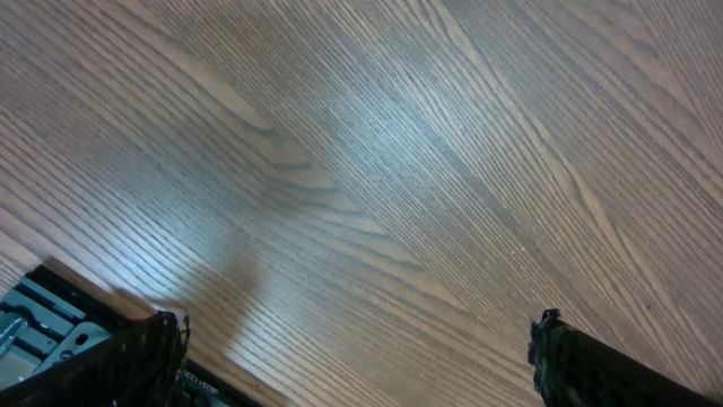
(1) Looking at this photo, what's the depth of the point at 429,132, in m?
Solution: 0.309 meters.
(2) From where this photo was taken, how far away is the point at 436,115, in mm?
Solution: 307 millimeters.
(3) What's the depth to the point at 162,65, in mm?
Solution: 266 millimeters.
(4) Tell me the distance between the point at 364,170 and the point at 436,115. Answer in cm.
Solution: 7.5 centimeters.
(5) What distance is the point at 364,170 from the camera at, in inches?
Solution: 12.2 inches.
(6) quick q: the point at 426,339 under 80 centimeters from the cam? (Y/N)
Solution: Y.
